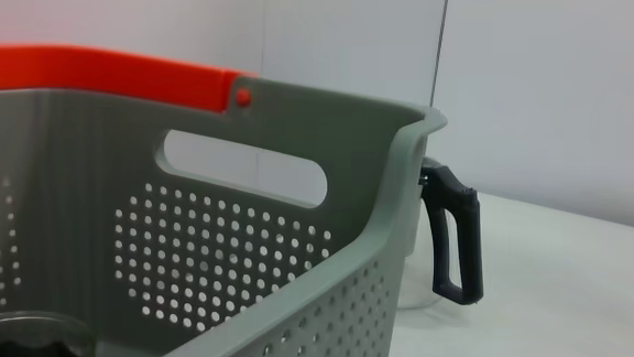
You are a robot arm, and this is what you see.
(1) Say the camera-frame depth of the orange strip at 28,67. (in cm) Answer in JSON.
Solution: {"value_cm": 37.6}
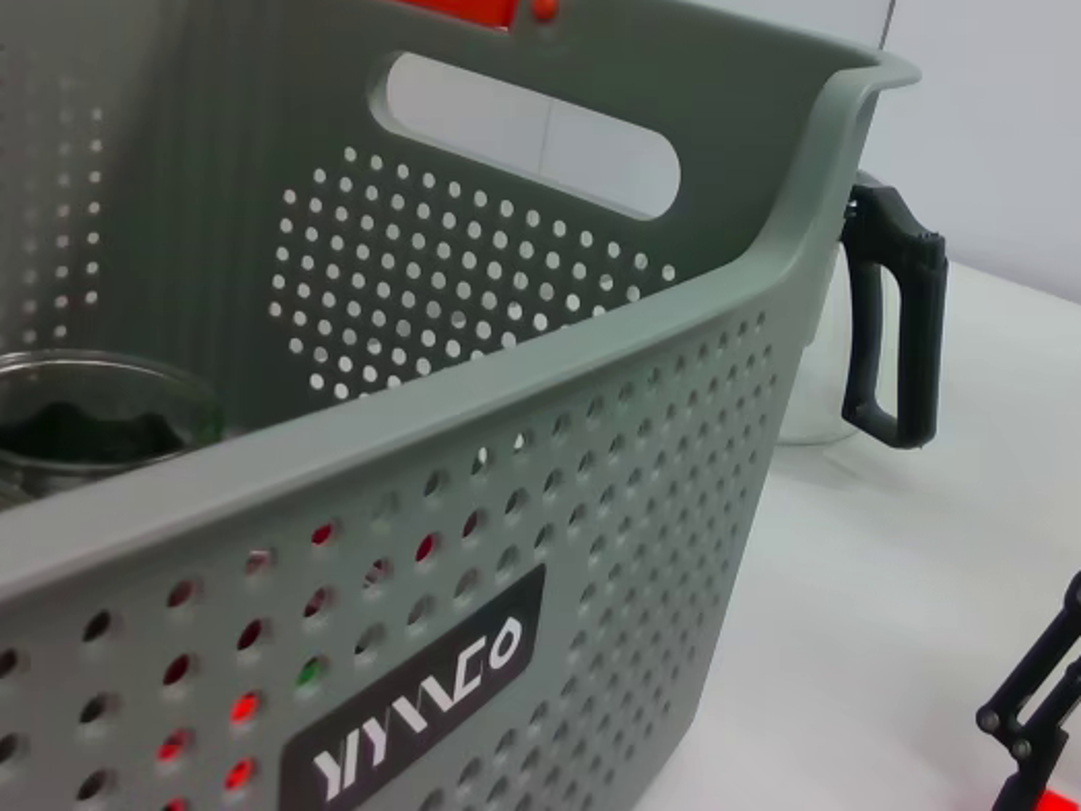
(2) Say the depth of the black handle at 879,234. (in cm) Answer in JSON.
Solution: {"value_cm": 50.7}
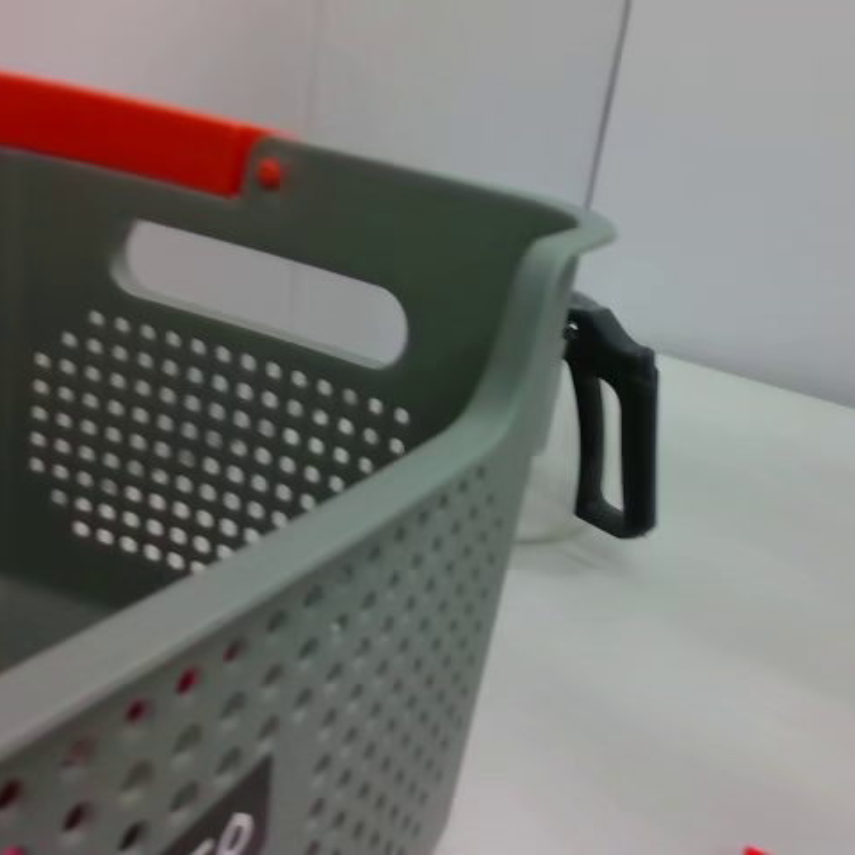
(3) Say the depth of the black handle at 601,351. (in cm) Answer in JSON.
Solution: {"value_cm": 48.7}
